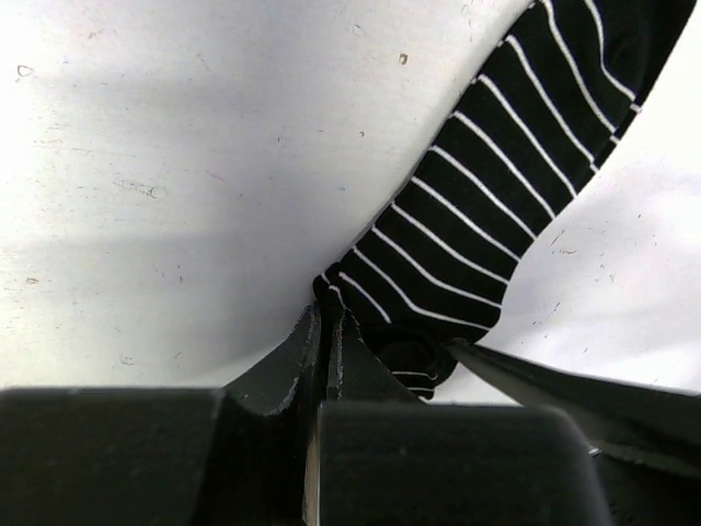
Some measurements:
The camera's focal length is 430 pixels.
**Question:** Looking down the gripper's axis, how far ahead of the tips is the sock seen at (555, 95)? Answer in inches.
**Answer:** approx. 2.3 inches

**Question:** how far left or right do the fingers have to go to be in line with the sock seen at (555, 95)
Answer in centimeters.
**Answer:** right: 7.7 centimeters

